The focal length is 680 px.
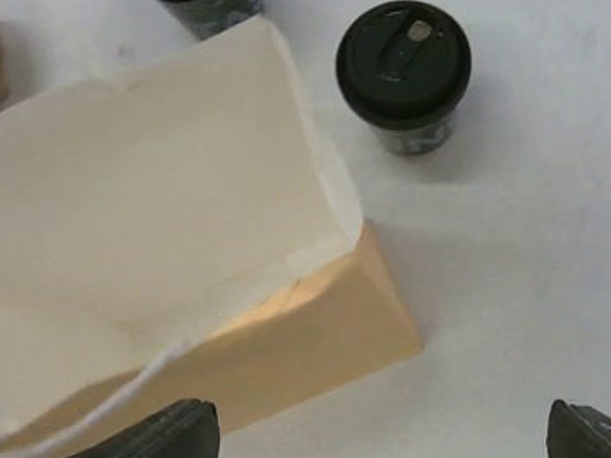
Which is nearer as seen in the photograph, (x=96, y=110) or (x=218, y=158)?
(x=96, y=110)

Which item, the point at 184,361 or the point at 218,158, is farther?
the point at 218,158

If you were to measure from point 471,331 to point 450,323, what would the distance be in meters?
0.02

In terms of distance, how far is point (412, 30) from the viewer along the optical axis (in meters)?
0.44

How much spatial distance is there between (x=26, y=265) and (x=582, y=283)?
360 mm

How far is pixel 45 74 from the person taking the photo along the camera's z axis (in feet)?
2.05

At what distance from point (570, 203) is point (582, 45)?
12.8 cm

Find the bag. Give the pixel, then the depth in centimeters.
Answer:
(95, 220), 36.2 centimeters

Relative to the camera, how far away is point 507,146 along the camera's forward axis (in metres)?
0.51

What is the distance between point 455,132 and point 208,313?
23.6 cm

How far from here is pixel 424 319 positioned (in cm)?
49.0

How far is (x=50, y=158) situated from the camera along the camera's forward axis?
313 millimetres

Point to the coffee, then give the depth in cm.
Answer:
(404, 66), 43.4 cm

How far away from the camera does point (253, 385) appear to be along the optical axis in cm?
35.1

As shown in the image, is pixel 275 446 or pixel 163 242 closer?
pixel 163 242

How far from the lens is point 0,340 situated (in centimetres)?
37.4

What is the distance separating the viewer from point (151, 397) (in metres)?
0.28

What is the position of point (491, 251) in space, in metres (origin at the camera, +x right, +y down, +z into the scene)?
(0.139, 0.017, 0.491)

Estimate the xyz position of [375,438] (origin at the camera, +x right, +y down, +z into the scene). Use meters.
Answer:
(0.050, 0.152, 0.476)
